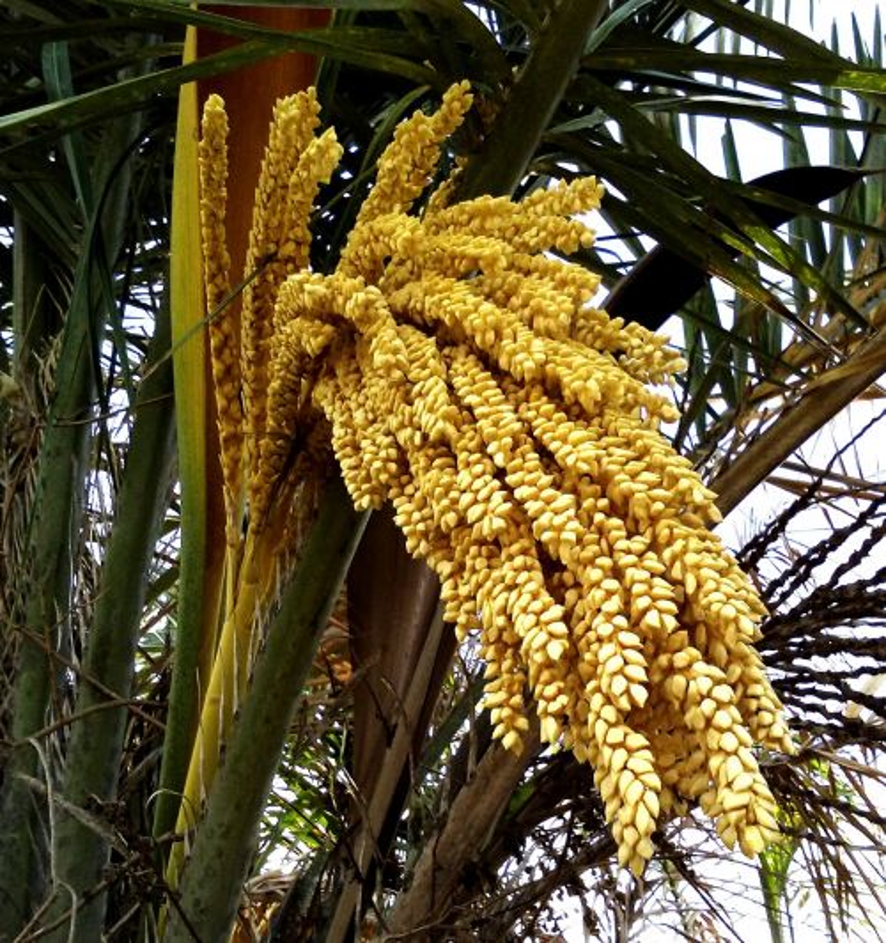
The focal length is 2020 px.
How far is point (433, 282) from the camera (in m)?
1.049
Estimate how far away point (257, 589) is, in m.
1.189
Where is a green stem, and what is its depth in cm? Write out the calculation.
Position in the image: (116, 646)
Endpoints: (62, 938), (163, 311)
Size in the image = sqrt((163 - 62)**2 + (938 - 311)**2) = 635 px
Physical size ~ 44.0 cm
Depth = focal length * physical size / size in the image = 2020 * 44.0 / 635 = 140.0 cm
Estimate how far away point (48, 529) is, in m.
1.501
